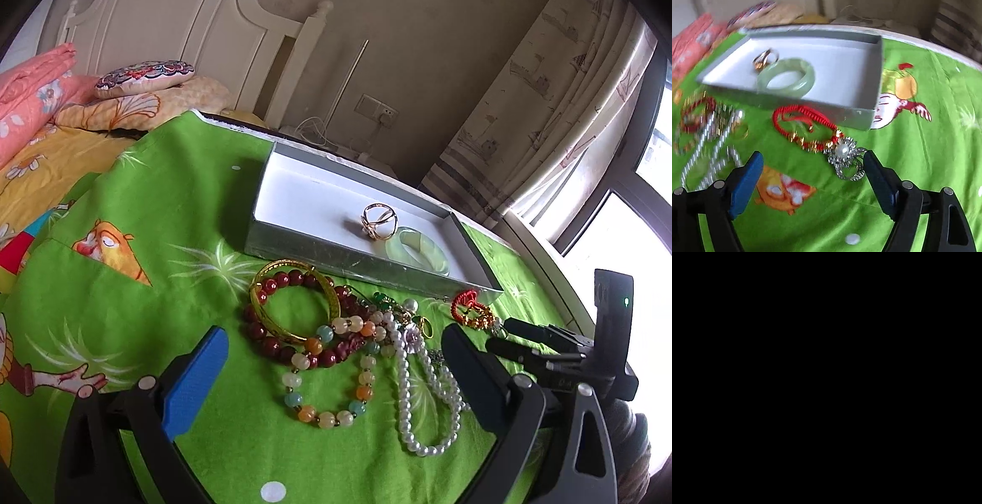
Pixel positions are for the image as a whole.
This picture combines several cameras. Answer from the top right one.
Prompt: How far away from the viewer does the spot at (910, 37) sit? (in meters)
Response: Looks like 0.278 m.

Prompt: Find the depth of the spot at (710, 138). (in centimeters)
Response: It's roughly 14.3 cm from the lens.

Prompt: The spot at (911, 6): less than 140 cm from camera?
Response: yep

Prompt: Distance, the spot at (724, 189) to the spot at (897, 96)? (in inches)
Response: It's about 7.5 in.

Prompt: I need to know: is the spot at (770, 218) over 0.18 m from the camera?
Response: nope

